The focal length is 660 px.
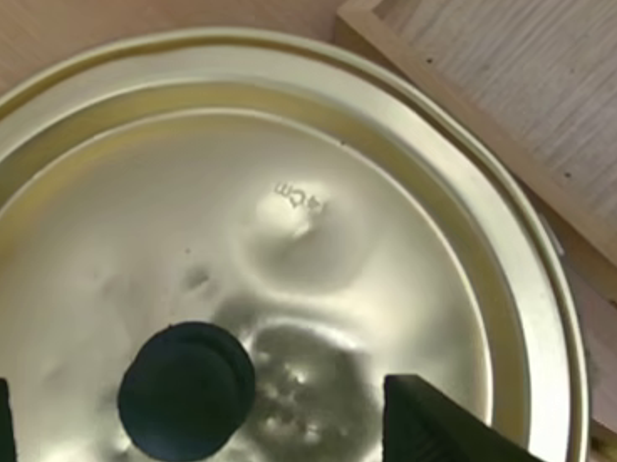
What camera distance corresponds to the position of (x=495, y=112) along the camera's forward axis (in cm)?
22.2

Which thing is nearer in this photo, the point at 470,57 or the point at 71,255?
the point at 71,255

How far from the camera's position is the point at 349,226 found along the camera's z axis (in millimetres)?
155

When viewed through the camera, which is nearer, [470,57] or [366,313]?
[366,313]

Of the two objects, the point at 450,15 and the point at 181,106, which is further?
the point at 450,15

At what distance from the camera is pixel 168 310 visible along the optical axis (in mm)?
148

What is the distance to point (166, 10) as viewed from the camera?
23.3 cm

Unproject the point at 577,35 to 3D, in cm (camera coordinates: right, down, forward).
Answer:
(9.0, -6.6, 22.6)

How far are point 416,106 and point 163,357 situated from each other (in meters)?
0.08

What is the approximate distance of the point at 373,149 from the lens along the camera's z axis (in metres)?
0.16

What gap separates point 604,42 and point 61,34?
0.19 metres

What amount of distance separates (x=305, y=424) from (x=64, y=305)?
0.205 ft

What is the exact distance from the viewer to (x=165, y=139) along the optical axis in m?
0.16

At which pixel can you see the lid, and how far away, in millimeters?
(223, 205), 155 millimeters

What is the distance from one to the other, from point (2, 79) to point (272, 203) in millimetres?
134

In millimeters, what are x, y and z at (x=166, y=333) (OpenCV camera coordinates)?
(-31, 22, 138)

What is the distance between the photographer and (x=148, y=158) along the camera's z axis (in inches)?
6.18

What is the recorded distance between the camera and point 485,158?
0.504ft
